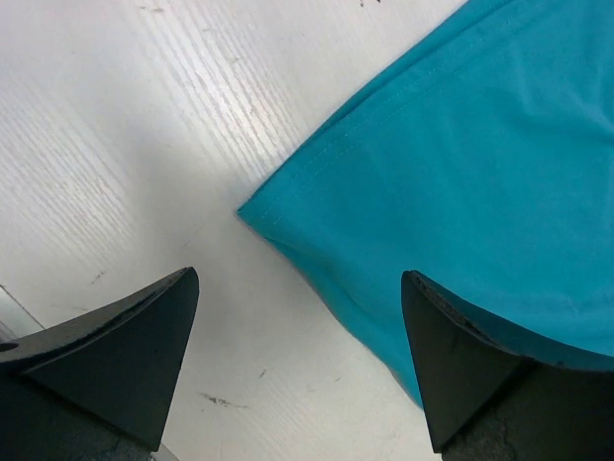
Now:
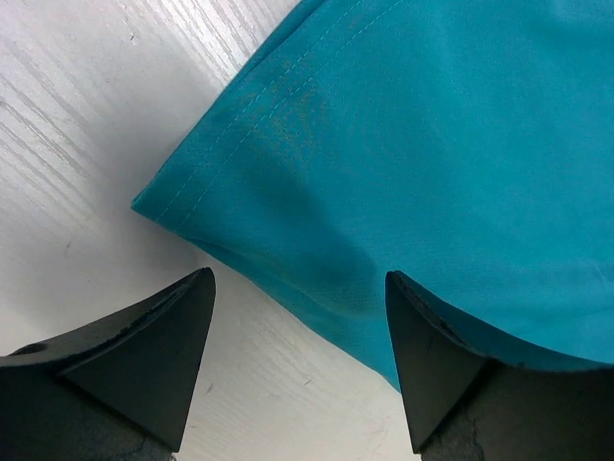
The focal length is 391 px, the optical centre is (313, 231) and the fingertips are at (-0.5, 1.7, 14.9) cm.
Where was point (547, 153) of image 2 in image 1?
[523, 207]
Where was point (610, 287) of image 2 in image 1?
[581, 318]
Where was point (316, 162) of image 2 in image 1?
[360, 196]
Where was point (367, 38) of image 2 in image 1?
[398, 118]
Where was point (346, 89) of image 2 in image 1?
[382, 150]
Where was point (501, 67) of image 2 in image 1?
[487, 144]
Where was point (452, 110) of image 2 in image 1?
[453, 170]
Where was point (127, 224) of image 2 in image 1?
[230, 227]
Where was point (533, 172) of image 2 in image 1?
[513, 220]
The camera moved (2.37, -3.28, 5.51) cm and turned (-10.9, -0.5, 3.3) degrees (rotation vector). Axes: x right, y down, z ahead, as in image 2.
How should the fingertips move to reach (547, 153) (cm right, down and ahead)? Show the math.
Same point in image 1: (523, 207)
Lens distortion: small
Without the rotation = (523, 207) rotated by (10.9, 0.5, -3.3) degrees = (531, 117)
Shift in y = 117 - 153 = -36 px
Pixels from centre = 117 - 231 = -114 px
Depth = (focal length * move down - pixels from centre * move ahead) / shift = (391 * (-3.28) - (-114) * 5.51) / (-36) = (-1282.48 - (-628.14)) / (-36) = -654.34 / (-36) = 18.2 cm
Right of the camera = (x - centre x) * depth / focal length = (547 - 313) * 18.2 / 391 = 10.9 cm
Down from the camera = (y - centre y) * depth / focal length = (153 - 231) * 18.2 / 391 = -3.6 cm
From the fingertips = (right, down, depth) - fingertips = (10.9, -3.6, 18.2) - (-0.5, 1.7, 14.9) = (11.4, -5.3, 3.3) cm
Would closing now pinch that exact spot? no
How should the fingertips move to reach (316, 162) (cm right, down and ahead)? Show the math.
Same point in image 1: (360, 196)
Lens distortion: small
Without the rotation = (360, 196) rotated by (10.9, 0.5, -3.3) degrees = (361, 116)
Shift in y = 116 - 162 = -46 px
Pixels from centre = 116 - 231 = -115 px
Depth = (focal length * move down - pixels from centre * move ahead) / shift = (391 * (-3.28) - (-115) * 5.51) / (-46) = (-1282.48 - (-633.65)) / (-46) = -648.83 / (-46) = 14.1 cm
Right of the camera = (x - centre x) * depth / focal length = (316 - 313) * 14.1 / 391 = 0.1 cm
Down from the camera = (y - centre y) * depth / focal length = (162 - 231) * 14.1 / 391 = -2.5 cm
From the fingertips = (right, down, depth) - fingertips = (0.1, -2.5, 14.1) - (-0.5, 1.7, 14.9) = (0.6, -4.2, -0.8) cm
Would closing now pinch that exact spot? no
